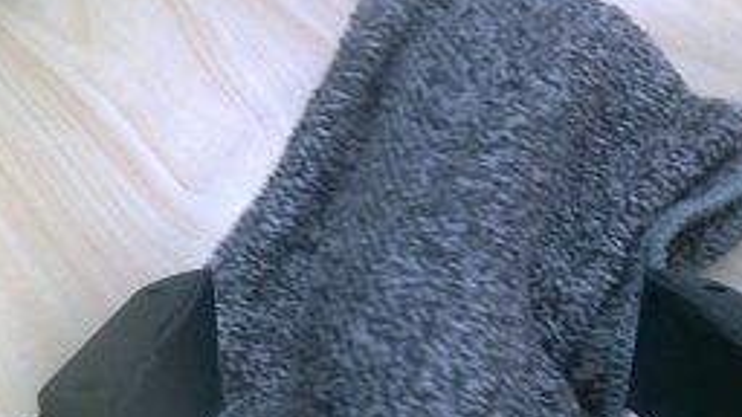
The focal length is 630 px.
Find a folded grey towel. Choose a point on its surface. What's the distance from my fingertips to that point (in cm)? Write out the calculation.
Where the fingertips would meet: at (420, 308), depth ≈ 11.2 cm
Folded grey towel: at (482, 140), depth ≈ 11.5 cm
Forward = object depth - fingertip depth = 11.5 - 11.2 = 0.3 cm
Right of the fingertips ≈ 1.2 cm
Down from the fingertips ≈ -3.0 cm
Total distance = √(forward² + right² + down²) = √(0.3² + 1.2² + (-3.0)²) = 3.2 cm
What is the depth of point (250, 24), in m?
0.192
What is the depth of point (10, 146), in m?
0.182
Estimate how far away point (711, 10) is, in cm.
17.6
